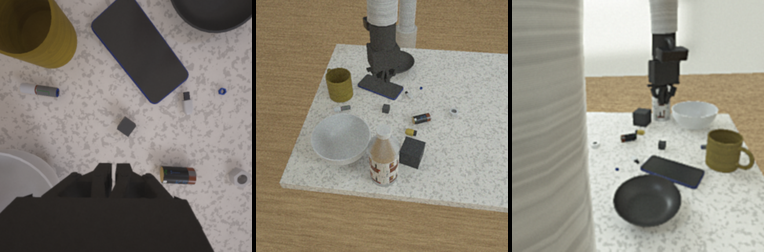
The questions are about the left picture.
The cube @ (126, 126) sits 113 mm from the gripper's fingertips.
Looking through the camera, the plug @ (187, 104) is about 242 mm away.
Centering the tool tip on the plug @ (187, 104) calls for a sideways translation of 98 mm to the right.
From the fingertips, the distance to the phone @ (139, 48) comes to 178 mm.
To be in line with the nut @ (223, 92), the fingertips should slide 156 mm to the right.
